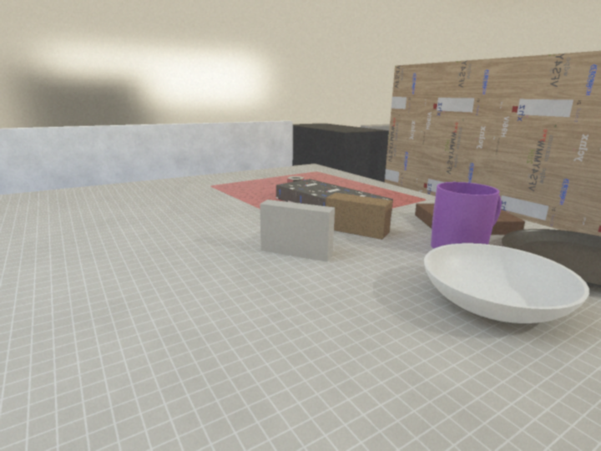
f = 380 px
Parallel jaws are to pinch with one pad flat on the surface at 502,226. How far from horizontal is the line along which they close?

About 0 degrees

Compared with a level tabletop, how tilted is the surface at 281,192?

About 90 degrees

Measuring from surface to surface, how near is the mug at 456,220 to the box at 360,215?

About 6 cm

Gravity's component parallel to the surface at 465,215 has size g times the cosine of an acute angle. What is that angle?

About 1 degree

